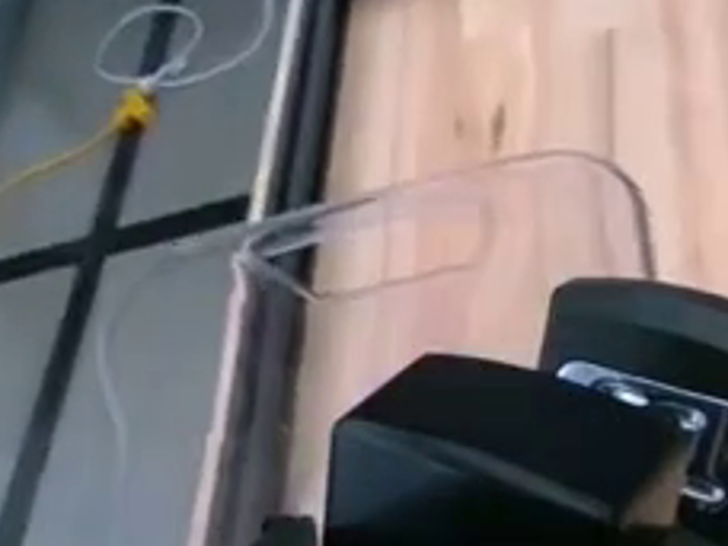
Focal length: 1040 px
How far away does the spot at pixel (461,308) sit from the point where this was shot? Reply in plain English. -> Measured from the camera, the spot at pixel (461,308) is 1.3 ft away.
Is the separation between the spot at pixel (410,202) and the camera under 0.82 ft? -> No
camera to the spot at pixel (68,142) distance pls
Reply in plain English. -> The depth of the spot at pixel (68,142) is 7.7 ft.
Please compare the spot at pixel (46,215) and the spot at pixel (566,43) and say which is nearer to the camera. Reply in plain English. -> Measured from the camera, the closer of the spot at pixel (46,215) and the spot at pixel (566,43) is the spot at pixel (566,43).
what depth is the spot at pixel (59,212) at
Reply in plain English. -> Seen from the camera, the spot at pixel (59,212) lies at a depth of 7.2 ft.
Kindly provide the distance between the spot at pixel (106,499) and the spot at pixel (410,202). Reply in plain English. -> The spot at pixel (106,499) and the spot at pixel (410,202) sit about 4.3 ft from each other.
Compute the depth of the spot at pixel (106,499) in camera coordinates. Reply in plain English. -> The z-distance from the camera to the spot at pixel (106,499) is 5.4 ft.
